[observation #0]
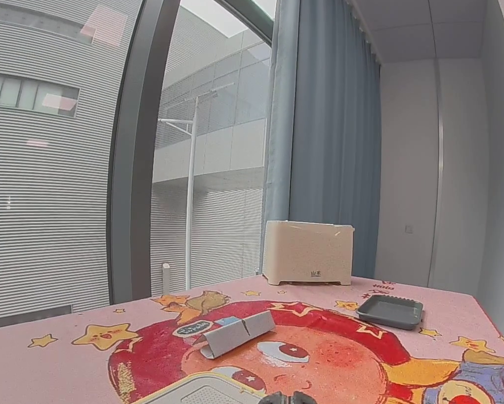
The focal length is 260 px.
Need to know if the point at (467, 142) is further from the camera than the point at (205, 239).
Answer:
Yes.
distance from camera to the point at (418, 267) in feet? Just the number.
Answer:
7.1
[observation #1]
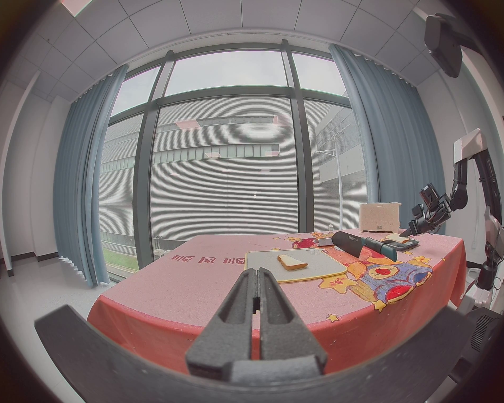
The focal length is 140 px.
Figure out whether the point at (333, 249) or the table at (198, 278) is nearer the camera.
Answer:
table at (198, 278)
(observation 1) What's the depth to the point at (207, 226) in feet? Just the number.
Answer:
3.8
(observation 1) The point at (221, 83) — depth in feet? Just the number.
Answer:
3.8
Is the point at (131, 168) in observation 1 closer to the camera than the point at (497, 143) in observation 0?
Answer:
Yes.
